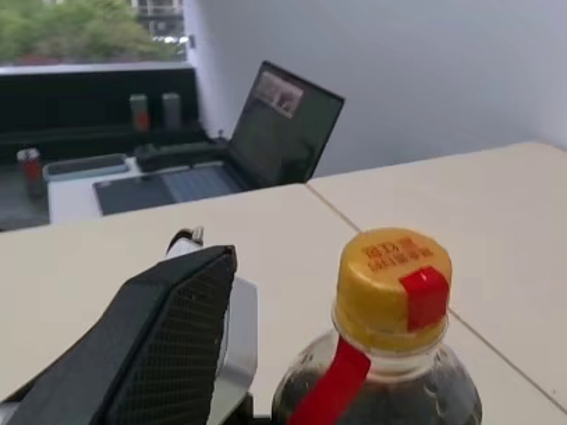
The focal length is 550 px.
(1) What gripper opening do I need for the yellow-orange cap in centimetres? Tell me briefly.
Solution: I'd say 2.9 centimeters.
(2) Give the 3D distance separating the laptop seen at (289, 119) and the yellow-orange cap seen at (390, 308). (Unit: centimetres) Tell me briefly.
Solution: Straight line: 76.0 centimeters.
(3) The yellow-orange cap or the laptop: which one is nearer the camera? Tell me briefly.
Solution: I'd say the yellow-orange cap.
